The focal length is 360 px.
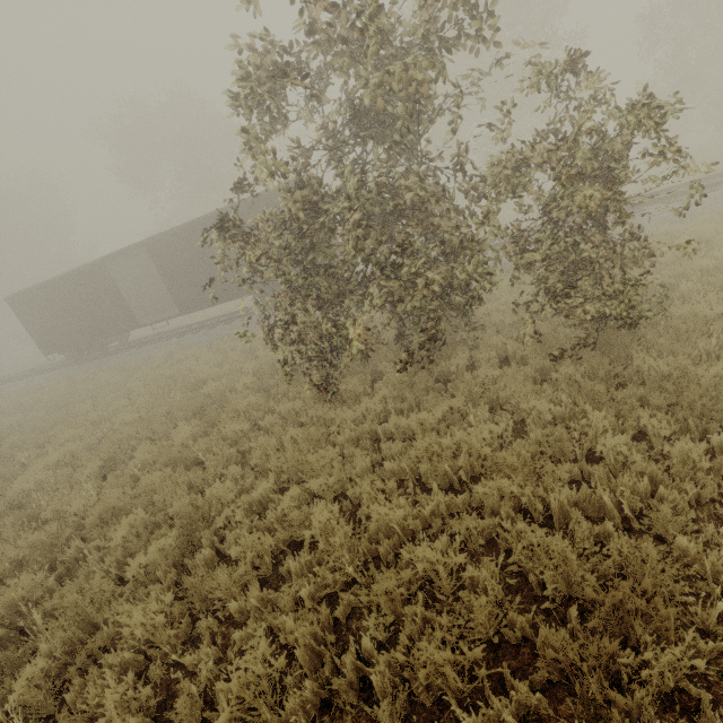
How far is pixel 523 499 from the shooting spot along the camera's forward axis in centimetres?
383

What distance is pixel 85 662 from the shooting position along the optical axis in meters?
3.86

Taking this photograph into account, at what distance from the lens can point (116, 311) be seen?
738 inches

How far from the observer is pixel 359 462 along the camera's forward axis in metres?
5.35

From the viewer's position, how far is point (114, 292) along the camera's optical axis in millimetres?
18234

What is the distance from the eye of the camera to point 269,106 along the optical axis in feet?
19.1

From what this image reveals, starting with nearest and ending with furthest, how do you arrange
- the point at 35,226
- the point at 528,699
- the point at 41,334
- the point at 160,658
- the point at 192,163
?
the point at 528,699 → the point at 160,658 → the point at 41,334 → the point at 192,163 → the point at 35,226

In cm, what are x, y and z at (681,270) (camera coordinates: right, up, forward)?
(683, 194, 771)

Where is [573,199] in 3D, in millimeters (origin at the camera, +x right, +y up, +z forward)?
(2639, 2020, 4504)

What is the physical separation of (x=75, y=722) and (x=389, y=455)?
4.28 meters

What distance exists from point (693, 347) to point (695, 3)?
27.5 meters

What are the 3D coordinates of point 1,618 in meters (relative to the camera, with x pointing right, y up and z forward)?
(-4.69, -3.35, 4.71)

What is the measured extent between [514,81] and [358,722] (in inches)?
1169

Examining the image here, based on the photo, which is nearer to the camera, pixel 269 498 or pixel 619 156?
pixel 619 156

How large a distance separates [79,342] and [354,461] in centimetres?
2177

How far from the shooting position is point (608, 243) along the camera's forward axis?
4.96 m

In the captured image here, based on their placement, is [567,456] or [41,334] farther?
[41,334]

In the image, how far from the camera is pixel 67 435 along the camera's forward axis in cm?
1038

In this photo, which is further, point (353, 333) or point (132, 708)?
point (353, 333)

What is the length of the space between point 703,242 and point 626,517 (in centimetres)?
924

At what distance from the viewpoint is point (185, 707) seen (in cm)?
318

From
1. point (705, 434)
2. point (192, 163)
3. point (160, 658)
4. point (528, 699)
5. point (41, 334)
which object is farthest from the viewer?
point (192, 163)
